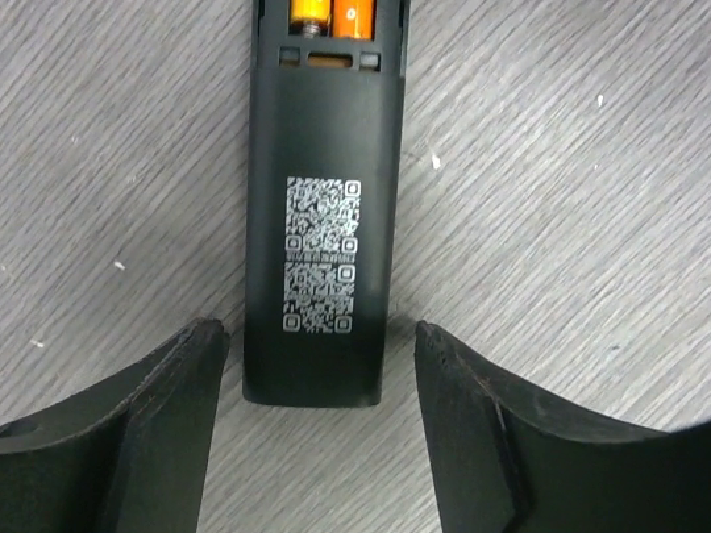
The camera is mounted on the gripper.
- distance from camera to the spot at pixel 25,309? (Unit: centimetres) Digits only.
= 14.4
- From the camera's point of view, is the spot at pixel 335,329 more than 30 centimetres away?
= No.
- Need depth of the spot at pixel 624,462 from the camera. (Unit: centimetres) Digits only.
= 4.8
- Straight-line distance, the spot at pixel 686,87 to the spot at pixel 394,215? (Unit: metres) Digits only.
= 0.092
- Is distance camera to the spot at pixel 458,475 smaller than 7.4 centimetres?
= No.
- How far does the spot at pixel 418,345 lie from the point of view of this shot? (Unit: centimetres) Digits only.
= 14.1
